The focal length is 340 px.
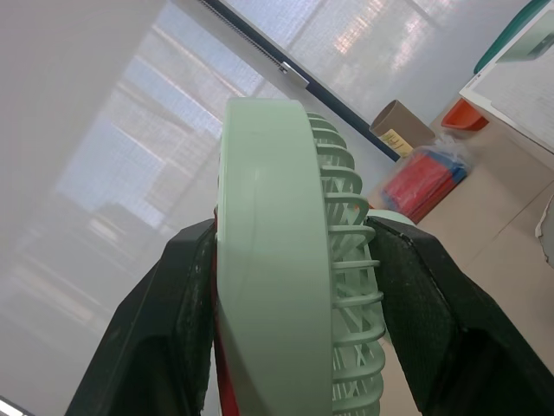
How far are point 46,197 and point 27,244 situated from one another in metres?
0.140

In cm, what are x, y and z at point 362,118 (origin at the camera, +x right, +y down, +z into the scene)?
(22.0, -23.4, 87.7)

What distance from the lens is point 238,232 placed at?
2.87 inches

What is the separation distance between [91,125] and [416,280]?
0.900 meters

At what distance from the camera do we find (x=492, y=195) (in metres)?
0.370

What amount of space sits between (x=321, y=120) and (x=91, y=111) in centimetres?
85.1

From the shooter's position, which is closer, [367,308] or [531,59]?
[367,308]

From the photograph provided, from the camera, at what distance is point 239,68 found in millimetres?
804

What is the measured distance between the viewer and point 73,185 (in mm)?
831

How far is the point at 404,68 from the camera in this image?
2.800ft

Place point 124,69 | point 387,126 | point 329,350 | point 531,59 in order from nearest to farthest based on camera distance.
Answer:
1. point 329,350
2. point 531,59
3. point 387,126
4. point 124,69

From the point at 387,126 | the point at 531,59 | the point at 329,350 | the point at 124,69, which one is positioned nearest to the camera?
the point at 329,350

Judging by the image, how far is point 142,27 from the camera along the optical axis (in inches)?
30.25

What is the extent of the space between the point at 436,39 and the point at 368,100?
219 mm

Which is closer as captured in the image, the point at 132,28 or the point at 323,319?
the point at 323,319

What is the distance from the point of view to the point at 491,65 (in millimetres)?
360

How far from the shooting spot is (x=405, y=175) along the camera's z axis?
0.521m

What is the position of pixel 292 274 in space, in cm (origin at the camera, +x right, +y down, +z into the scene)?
(0.3, 1.3, 7.0)

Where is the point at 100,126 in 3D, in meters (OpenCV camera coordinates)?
(-0.423, -0.196, 0.808)

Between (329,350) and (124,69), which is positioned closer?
(329,350)

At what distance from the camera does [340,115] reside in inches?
33.75

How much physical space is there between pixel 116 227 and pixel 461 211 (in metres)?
0.787

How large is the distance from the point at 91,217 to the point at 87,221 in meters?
0.015
